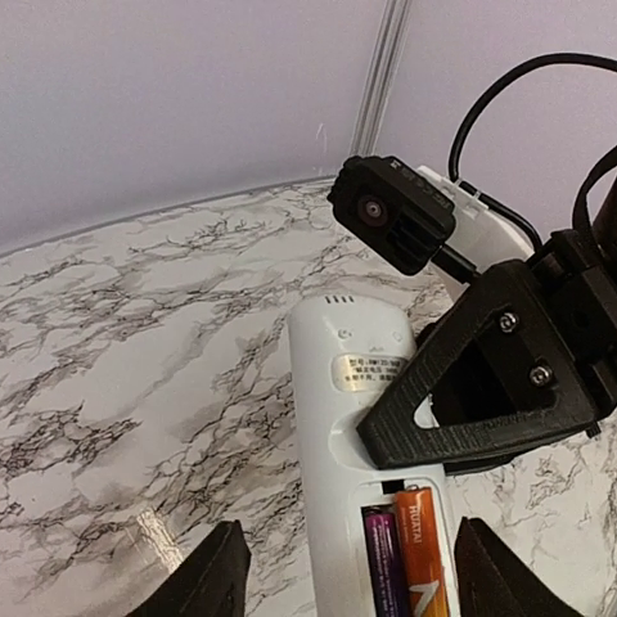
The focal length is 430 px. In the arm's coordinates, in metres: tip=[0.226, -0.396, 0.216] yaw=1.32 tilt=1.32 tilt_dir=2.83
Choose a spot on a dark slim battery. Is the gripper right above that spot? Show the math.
Dark slim battery: at (391, 594)
Where the gripper would land: (336, 563)
Gap right in the image ≈ 0.014 m
Gap up in the image ≈ -0.008 m
Image right, in the arm's axes = (cos(yaw), sin(yaw)) = (cos(1.32), sin(1.32)) = (0.248, 0.969)
Image up, in the arm's axes = (-sin(yaw), cos(yaw)) = (-0.969, 0.248)
Move = gap right × image right + gap up × image up = 0.014 × (0.248, 0.969) + (-0.008) × (-0.969, 0.248) = (0.011, 0.012) m
Target = tip + move = (0.226, -0.396) + (0.011, 0.012) = (0.237, -0.384) m
Length of the move = √(0.011² + 0.012²) = 0.016 m
Lined up (within 0.02 m)? 0.016 < 0.02, so yes
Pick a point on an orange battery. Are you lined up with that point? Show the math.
Orange battery: at (413, 504)
Where the gripper would land: (336, 563)
Gap right in the image ≈ 0.019 m
Gap up in the image ≈ 0.015 m
Image right, in the arm's axes = (cos(yaw), sin(yaw)) = (cos(1.32), sin(1.32)) = (0.248, 0.969)
Image up, in the arm's axes = (-sin(yaw), cos(yaw)) = (-0.969, 0.248)
Move = gap right × image right + gap up × image up = 0.019 × (0.248, 0.969) + 0.015 × (-0.969, 0.248) = (-0.010, 0.022) m
Target = tip + move = (0.226, -0.396) + (-0.010, 0.022) = (0.216, -0.374) m
Length of the move = √((-0.010)² + 0.022²) = 0.024 m
Lined up (within 0.02 m)? 0.024 ≥ 0.02, so no
